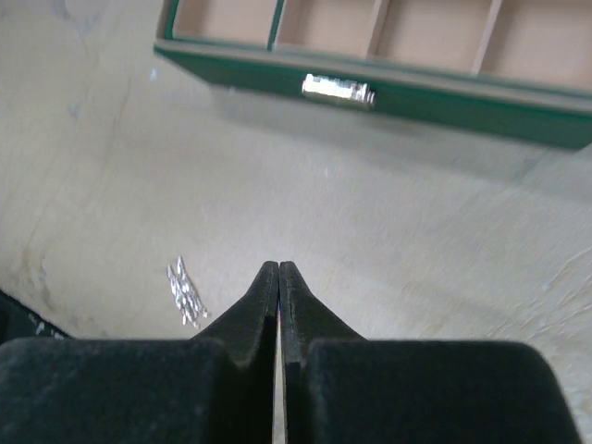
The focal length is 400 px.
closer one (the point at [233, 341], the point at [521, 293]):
The point at [233, 341]
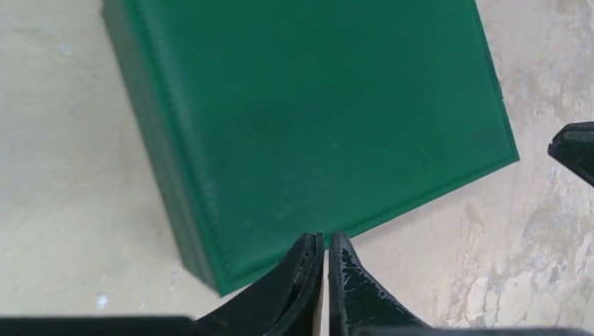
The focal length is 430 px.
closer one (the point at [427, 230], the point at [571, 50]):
The point at [427, 230]
